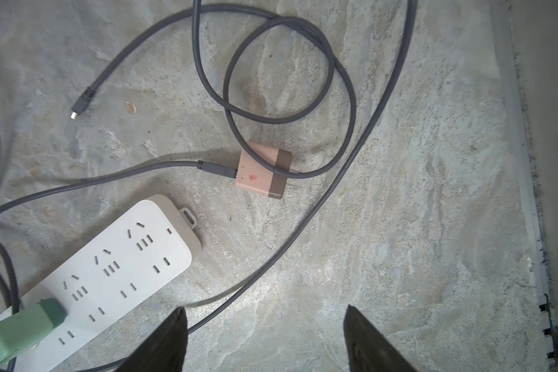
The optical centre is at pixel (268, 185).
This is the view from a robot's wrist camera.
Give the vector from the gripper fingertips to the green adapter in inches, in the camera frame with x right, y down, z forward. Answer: [-8.0, 2.1, 3.1]
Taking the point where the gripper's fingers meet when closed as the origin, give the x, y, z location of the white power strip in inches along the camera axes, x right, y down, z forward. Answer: [-4.2, -0.3, 3.9]
